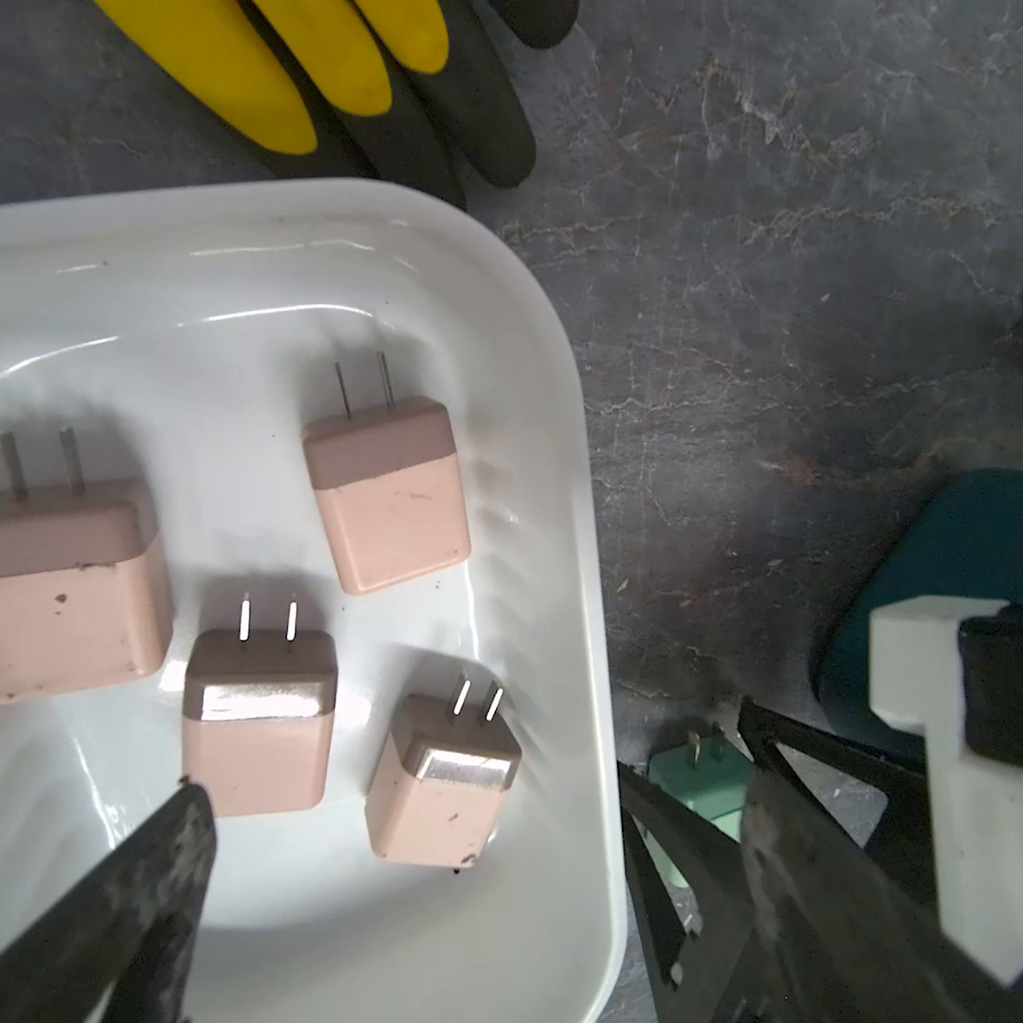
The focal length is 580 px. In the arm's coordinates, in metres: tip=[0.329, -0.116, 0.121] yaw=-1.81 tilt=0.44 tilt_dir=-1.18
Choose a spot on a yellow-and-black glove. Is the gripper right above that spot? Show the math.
Yellow-and-black glove: at (333, 80)
Going straight down, the gripper lands at: (356, 601)
Gap right in the image ≈ -0.004 m
Gap up in the image ≈ 0.133 m
Image right, in the arm's axes = (cos(yaw), sin(yaw)) = (cos(-1.81), sin(-1.81)) = (-0.237, -0.972)
Image up, in the arm's axes = (-sin(yaw), cos(yaw)) = (0.972, -0.237)
Move = gap right · image right + gap up · image up = -0.004 · (-0.237, -0.972) + 0.133 · (0.972, -0.237) = (0.130, -0.028) m
Goal = tip + move = (0.329, -0.116) + (0.130, -0.028) = (0.459, -0.144) m
Distance to move = √(0.130² + (-0.028)²) = 0.133 m
Lined up (within 0.02 m)? 0.133 ≥ 0.02, so no
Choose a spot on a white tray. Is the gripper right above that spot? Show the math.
White tray: at (160, 318)
Going straight down, the gripper lands at: (356, 601)
Gap right in the image ≈ -0.049 m
Gap up in the image ≈ 0.083 m
Image right, in the arm's axes = (cos(yaw), sin(yaw)) = (cos(-1.81), sin(-1.81)) = (-0.237, -0.972)
Image up, in the arm's axes = (-sin(yaw), cos(yaw)) = (0.972, -0.237)
Move = gap right · image right + gap up · image up = -0.049 · (-0.237, -0.972) + 0.083 · (0.972, -0.237) = (0.092, 0.028) m
Goal = tip + move = (0.329, -0.116) + (0.092, 0.028) = (0.421, -0.088) m
Distance to move = √(0.092² + 0.028²) = 0.096 m
Lined up (within 0.02 m)? 0.096 ≥ 0.02, so no
